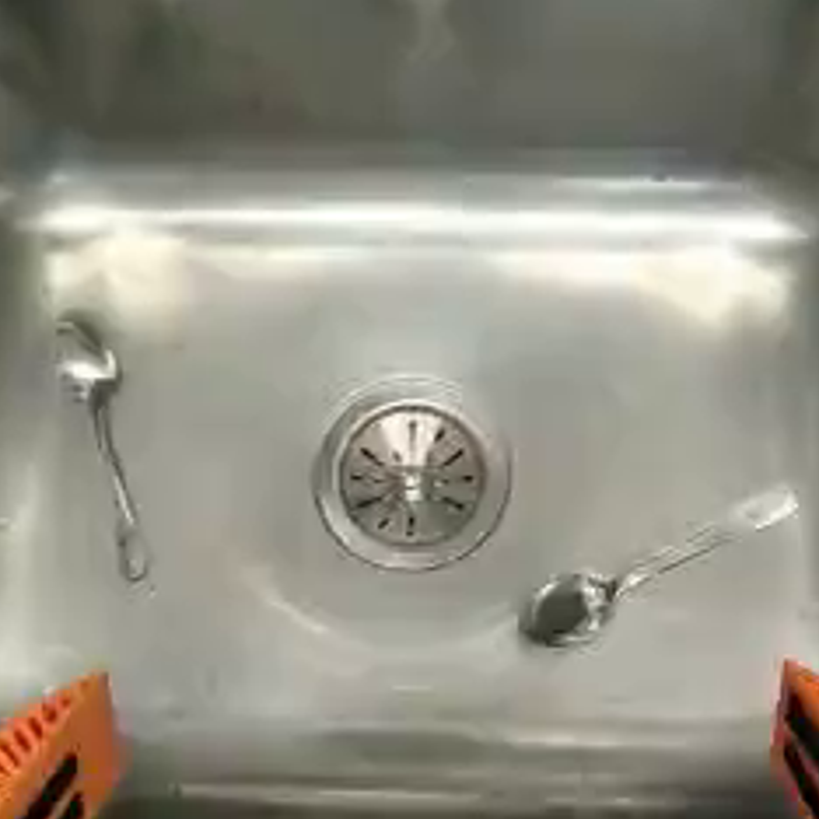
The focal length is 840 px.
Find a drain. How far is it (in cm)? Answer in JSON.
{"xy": [411, 484], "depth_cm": 48.4}
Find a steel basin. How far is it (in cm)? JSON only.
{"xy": [712, 124], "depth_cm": 45.7}
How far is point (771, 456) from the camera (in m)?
0.475
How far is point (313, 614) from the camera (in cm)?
46.2
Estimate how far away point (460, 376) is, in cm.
49.4
